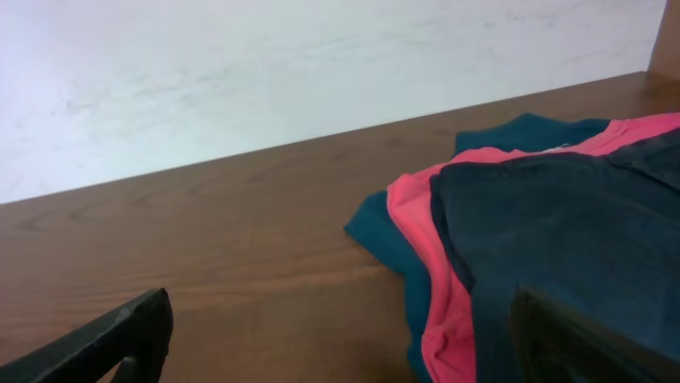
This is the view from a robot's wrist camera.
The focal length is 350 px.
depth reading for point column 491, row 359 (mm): 192
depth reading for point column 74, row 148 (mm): 599
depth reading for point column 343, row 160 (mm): 528
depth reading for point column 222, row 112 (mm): 580
